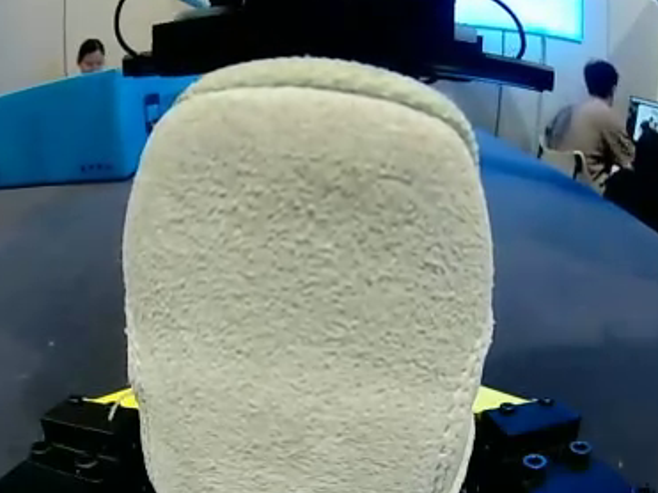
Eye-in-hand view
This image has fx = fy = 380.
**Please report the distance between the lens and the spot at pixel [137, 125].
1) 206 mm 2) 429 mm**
2

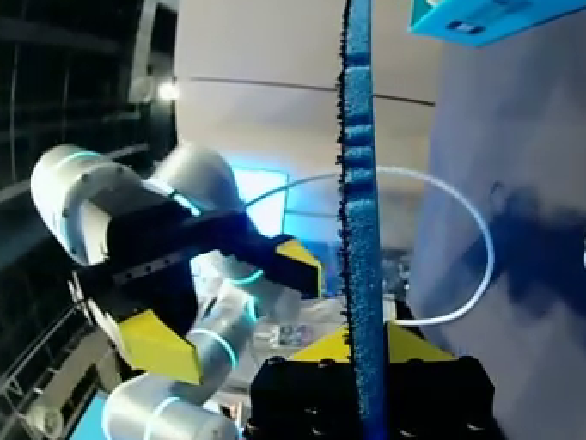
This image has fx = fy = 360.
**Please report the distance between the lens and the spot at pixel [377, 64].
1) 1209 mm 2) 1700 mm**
2

